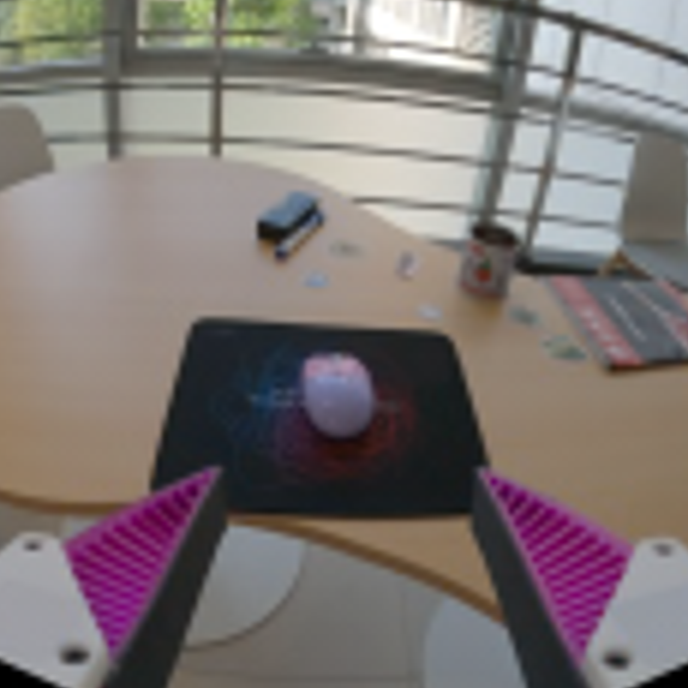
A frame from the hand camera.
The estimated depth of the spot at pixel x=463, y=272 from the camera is 68.7cm.
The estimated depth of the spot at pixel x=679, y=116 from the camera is 184.4cm.
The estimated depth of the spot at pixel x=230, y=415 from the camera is 48.4cm.
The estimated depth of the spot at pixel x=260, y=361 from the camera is 54.7cm.
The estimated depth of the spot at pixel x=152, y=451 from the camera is 44.1cm.
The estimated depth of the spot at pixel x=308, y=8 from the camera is 156.1cm.
